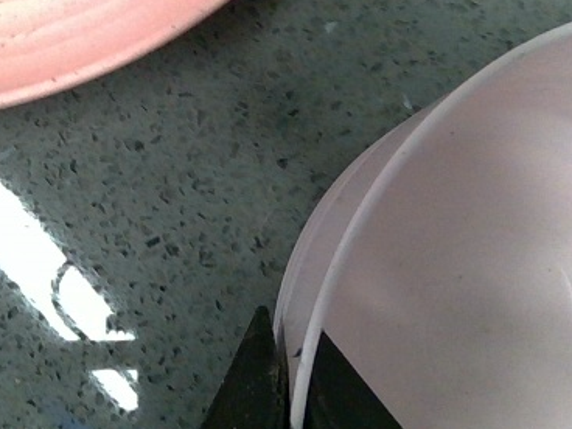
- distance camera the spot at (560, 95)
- 5 in
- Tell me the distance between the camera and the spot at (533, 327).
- 6 in
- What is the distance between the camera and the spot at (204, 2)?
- 5 in
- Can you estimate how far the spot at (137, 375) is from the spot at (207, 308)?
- 1 in
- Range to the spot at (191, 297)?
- 6 in
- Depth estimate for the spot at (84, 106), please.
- 6 in
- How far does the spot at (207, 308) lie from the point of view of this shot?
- 6 in
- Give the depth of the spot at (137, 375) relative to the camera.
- 6 in
